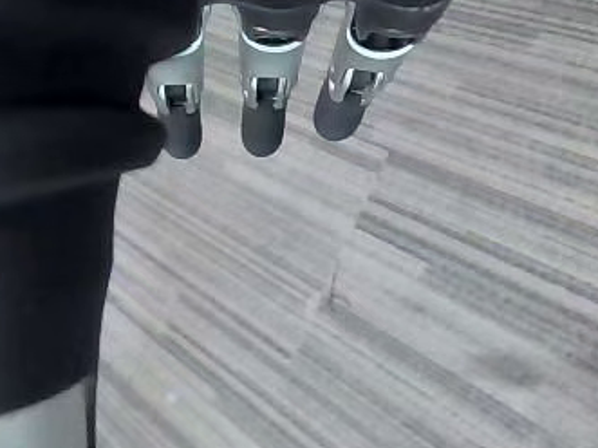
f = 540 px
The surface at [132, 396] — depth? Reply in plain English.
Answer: Approximately 911 mm.
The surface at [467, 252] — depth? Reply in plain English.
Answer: Approximately 646 mm.
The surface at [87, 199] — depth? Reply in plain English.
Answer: Approximately 58 mm.
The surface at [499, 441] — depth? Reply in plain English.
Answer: Approximately 616 mm.
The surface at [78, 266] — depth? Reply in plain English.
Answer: Approximately 59 mm.
